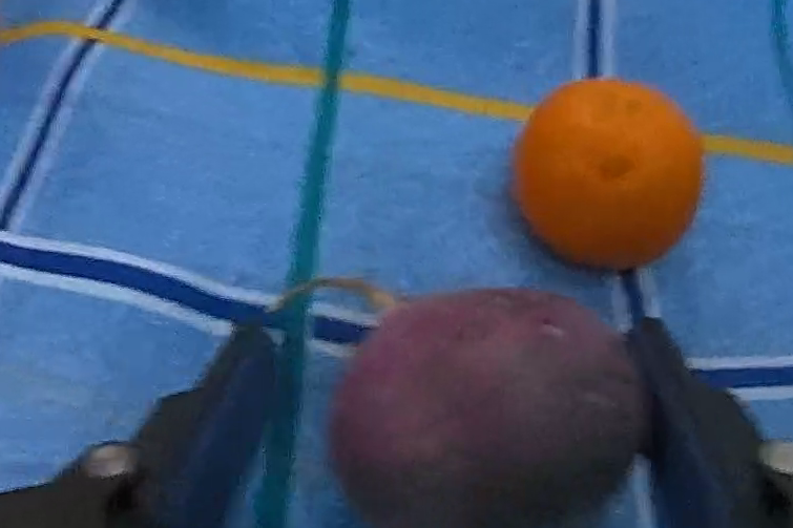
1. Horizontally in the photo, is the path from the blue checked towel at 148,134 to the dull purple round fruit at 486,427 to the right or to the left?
right
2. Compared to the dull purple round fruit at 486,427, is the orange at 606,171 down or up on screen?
up
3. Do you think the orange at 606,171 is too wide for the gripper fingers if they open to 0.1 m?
no
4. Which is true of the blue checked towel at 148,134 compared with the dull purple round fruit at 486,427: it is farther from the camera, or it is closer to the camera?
farther
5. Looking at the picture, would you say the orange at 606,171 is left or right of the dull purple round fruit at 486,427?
right
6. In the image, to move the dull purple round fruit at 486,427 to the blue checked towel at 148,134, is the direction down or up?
up
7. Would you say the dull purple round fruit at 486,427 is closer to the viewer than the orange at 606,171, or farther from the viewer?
closer
